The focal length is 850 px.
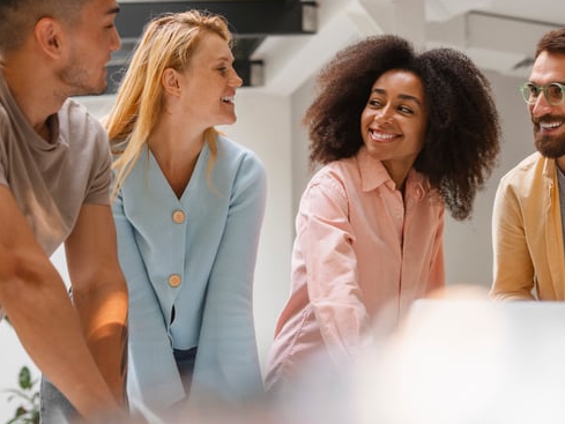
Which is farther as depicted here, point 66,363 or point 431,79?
point 431,79

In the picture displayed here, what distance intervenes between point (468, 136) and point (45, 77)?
3.93 ft

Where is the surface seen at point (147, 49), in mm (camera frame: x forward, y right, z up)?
(2080, -330, 397)

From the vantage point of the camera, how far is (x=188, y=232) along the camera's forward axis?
197 cm

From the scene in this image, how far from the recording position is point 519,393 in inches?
20.2

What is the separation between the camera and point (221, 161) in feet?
6.66

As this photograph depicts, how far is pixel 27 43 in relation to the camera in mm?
1350

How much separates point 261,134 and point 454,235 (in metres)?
1.69

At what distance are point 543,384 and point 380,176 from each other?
1.55m

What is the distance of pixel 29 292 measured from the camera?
1.17 meters

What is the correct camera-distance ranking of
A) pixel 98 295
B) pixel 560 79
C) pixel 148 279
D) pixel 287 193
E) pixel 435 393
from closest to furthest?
1. pixel 435 393
2. pixel 98 295
3. pixel 148 279
4. pixel 560 79
5. pixel 287 193

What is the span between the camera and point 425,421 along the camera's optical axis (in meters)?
0.55

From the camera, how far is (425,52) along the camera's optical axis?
227 cm

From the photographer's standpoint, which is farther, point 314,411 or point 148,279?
point 148,279

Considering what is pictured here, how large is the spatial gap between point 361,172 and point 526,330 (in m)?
1.55

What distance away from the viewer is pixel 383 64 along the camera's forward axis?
224 cm

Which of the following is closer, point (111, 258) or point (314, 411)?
point (314, 411)

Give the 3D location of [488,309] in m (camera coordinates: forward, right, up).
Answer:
(0.60, 0.15, -0.07)

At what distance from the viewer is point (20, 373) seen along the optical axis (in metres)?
6.02

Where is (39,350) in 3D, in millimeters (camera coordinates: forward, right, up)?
(1163, -329, -188)

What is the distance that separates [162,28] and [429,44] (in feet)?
13.1

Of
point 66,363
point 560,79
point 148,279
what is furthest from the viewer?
point 560,79

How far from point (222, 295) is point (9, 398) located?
4527 millimetres
